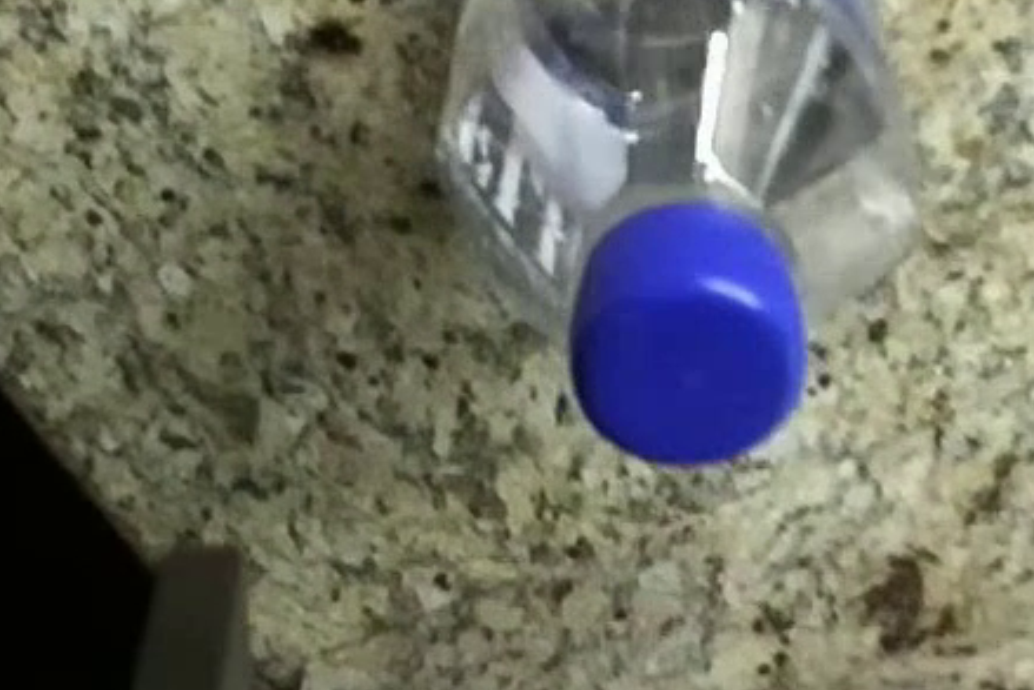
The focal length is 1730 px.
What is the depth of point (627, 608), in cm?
43.7
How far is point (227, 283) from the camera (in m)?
0.43
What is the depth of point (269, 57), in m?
0.39
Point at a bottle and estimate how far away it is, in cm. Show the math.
Pixel: (684, 116)
Endpoints: (444, 166), (883, 57)
Size in the image = sqrt((883 - 444)**2 + (166 - 57)**2) = 452 px
True size ~ 6.7 cm
Distance = focal length * true size / size in the image = 1730 * 6.7 / 452 = 25.6 cm
